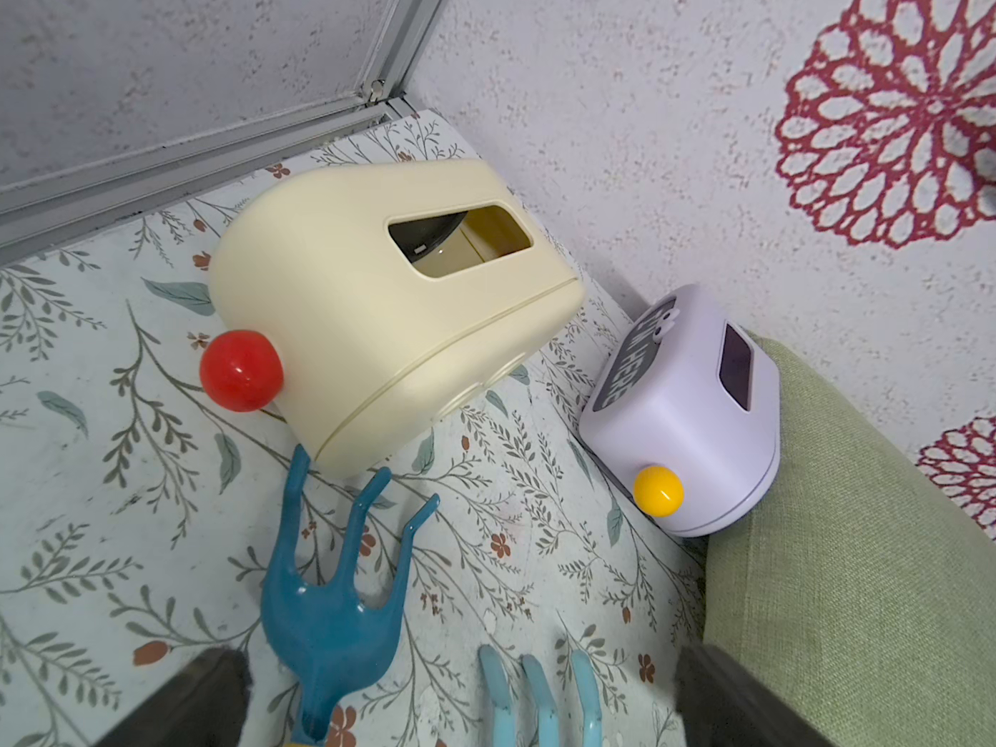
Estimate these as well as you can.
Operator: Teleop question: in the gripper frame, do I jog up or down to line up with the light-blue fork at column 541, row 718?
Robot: Down
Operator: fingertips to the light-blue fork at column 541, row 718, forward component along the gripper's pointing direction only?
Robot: Approximately 0.082 metres
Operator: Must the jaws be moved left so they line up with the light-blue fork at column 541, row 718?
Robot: No
